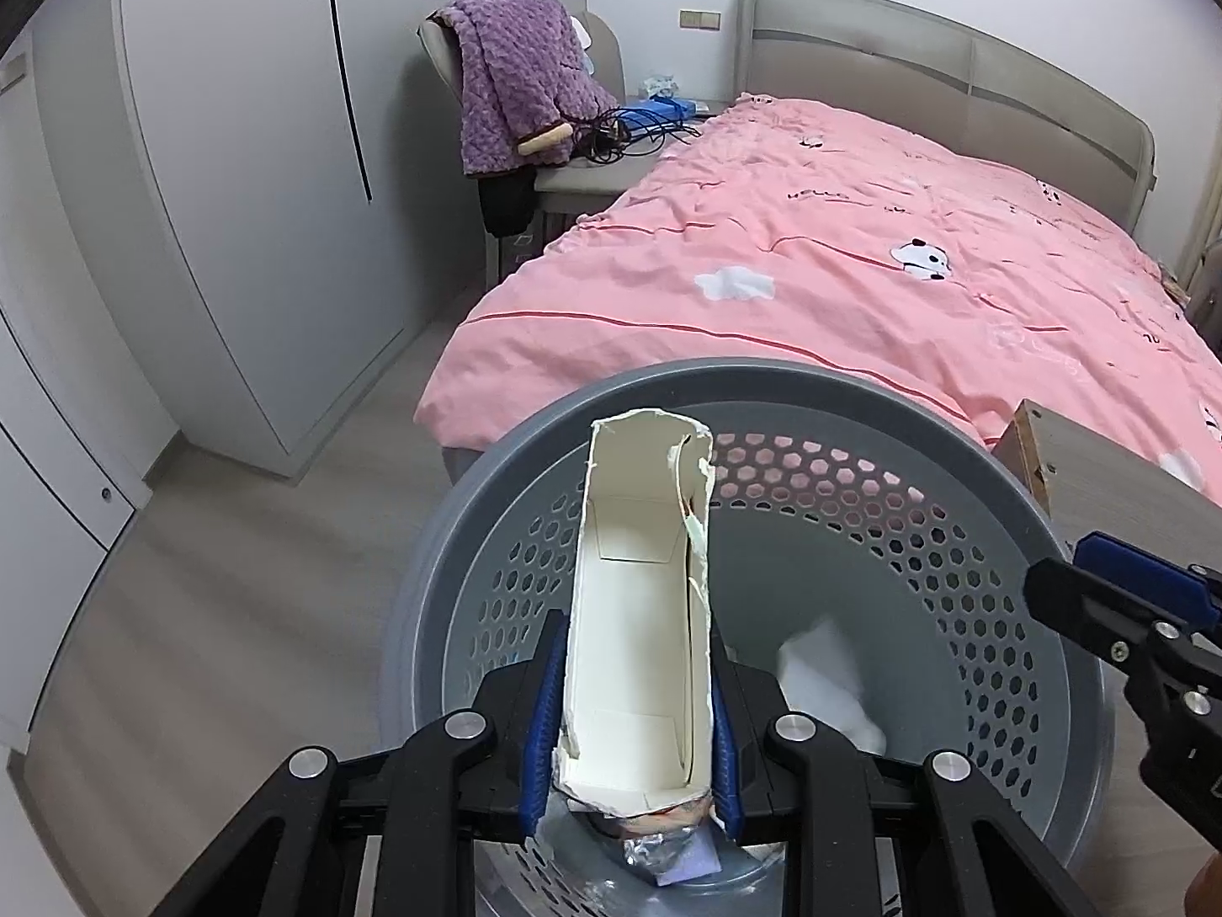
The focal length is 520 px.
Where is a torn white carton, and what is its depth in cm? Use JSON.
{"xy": [640, 610], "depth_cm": 9.8}
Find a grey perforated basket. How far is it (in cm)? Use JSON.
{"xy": [921, 476], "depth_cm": 21.6}
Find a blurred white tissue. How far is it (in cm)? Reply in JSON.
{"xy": [829, 678], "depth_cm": 27.9}
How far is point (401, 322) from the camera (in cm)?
124.6
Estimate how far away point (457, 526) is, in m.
0.16
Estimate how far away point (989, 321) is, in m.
0.45
